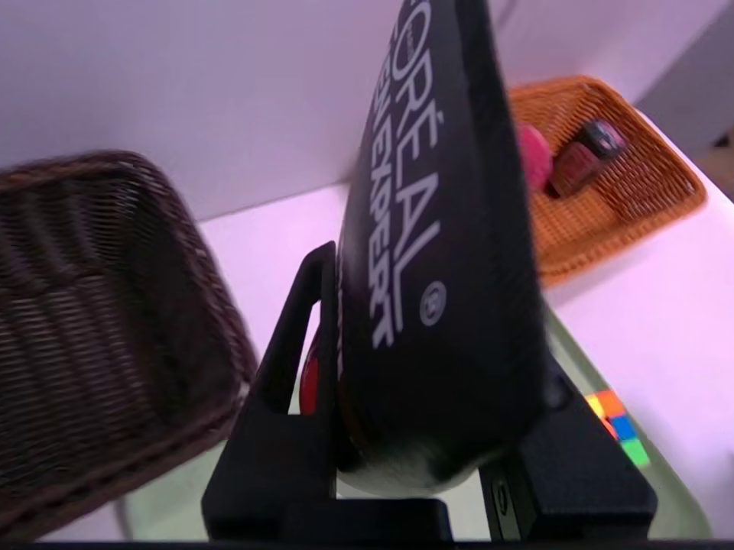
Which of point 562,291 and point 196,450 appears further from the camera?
point 562,291

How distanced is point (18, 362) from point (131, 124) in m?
0.176

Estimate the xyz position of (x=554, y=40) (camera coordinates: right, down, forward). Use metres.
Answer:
(0.187, -0.235, 0.497)

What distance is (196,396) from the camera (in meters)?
0.322

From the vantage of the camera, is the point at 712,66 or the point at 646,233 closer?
the point at 646,233

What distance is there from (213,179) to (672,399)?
462 millimetres

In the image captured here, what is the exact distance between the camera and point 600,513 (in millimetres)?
69

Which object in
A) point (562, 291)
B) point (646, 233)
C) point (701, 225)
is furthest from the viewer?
point (701, 225)

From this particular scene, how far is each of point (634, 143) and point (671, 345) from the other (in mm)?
220

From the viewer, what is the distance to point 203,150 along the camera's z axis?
1.192 feet

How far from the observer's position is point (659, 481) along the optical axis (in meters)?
0.417

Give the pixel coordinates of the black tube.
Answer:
[437,230]

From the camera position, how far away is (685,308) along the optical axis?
0.541m

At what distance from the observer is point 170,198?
310 millimetres

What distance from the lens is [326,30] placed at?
33.8 cm

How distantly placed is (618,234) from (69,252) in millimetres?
454

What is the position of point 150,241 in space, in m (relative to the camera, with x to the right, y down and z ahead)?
(-0.148, -0.023, 0.331)

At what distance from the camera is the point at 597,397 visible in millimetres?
378
